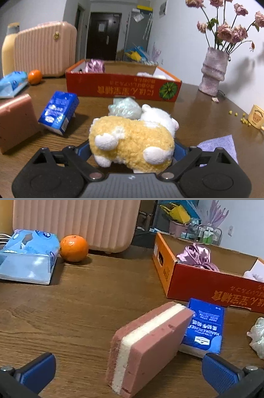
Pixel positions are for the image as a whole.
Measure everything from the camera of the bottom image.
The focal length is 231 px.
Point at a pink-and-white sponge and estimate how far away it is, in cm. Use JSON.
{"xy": [146, 351], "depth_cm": 18.5}
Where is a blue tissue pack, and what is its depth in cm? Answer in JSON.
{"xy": [206, 327], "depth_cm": 28.7}
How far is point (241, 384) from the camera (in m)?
0.080
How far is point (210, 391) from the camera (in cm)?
23.8
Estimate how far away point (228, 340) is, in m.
0.334
